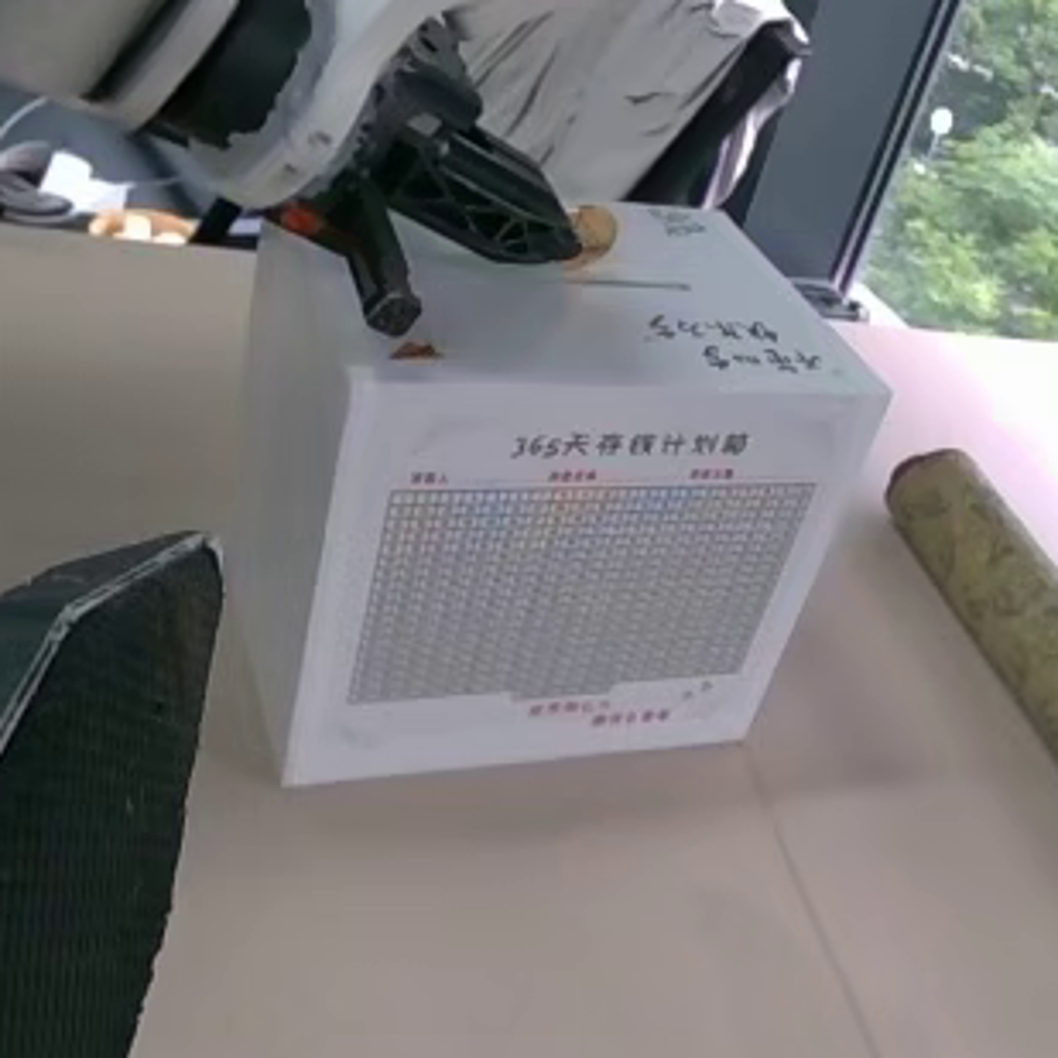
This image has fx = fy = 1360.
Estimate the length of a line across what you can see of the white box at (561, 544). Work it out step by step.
Actual size ≈ 14.7 cm
Endpoints: (540, 268), (578, 756)
Size in pixels = sqrt((578 - 540)^2 + (756 - 268)^2) = 489 px
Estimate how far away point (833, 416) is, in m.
0.38
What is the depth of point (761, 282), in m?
0.43
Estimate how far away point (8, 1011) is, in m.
0.07
